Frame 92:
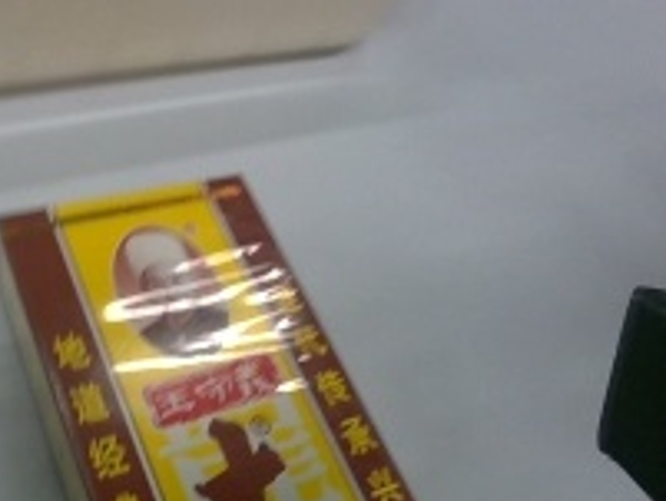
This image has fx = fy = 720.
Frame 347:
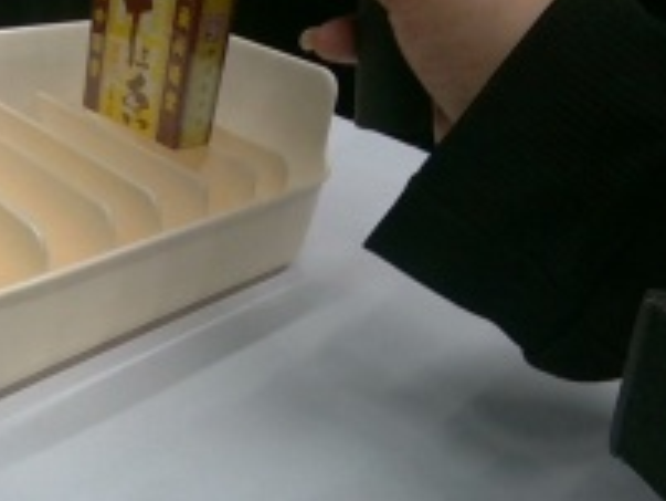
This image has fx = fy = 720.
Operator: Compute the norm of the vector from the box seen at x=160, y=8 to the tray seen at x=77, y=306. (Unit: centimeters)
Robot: 12.3 cm
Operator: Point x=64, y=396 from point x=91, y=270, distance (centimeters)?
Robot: 5.0 cm
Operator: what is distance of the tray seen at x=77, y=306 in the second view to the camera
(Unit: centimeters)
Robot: 24.7 cm
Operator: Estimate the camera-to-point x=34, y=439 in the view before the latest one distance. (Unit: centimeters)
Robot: 13.9 cm
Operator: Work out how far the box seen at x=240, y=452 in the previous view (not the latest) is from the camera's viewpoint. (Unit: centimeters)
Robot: 13.0 cm
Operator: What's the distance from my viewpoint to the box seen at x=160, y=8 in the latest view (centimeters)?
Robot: 28.2 cm
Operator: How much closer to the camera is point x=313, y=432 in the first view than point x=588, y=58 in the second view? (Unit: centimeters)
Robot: 5.9 cm
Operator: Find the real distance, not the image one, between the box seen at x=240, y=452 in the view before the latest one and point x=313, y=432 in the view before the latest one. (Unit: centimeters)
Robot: 1.6 cm
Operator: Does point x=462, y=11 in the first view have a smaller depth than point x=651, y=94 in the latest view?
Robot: No
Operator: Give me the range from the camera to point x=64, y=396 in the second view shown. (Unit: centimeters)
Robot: 25.2 cm
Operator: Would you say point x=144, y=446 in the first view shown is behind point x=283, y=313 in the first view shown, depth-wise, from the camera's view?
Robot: No
